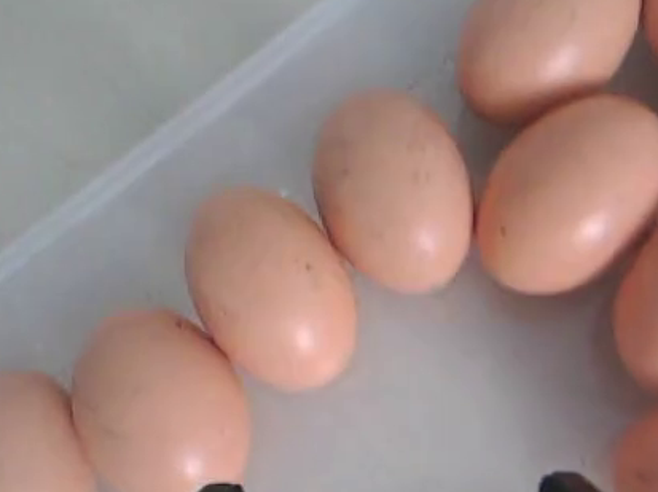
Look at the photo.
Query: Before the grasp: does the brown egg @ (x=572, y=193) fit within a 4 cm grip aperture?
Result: no
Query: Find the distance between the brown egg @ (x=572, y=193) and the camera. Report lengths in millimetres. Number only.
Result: 190
